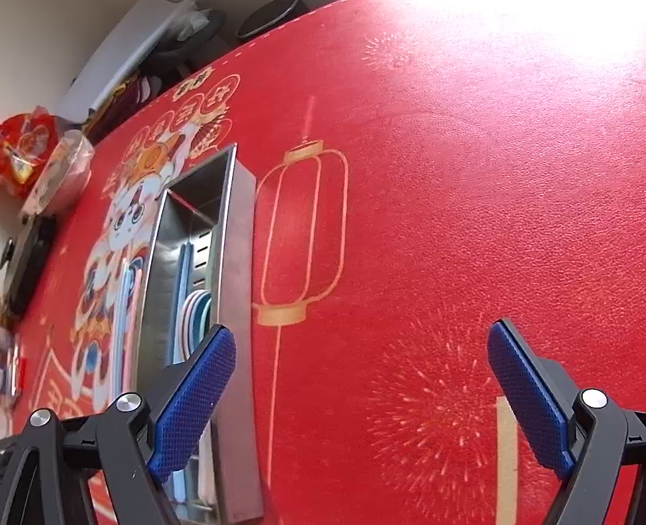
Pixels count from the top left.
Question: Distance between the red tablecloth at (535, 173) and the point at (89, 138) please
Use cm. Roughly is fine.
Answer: Close to 108 centimetres.

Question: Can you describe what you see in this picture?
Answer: My two blue-padded gripper fingers are over a red surface printed with lanterns, fireworks and cartoon figures, with an open metal container holding several items on the left and assorted objects in the background.

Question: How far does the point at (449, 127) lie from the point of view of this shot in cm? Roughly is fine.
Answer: It's 23 centimetres away.

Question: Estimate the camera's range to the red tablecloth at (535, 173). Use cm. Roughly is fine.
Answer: Roughly 18 centimetres.

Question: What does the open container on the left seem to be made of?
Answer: It seems to be made of shiny metal, possibly stainless steel.

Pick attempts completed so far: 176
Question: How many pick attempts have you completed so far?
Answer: 176 pick attempts.

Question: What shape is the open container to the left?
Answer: Long and rectangular.

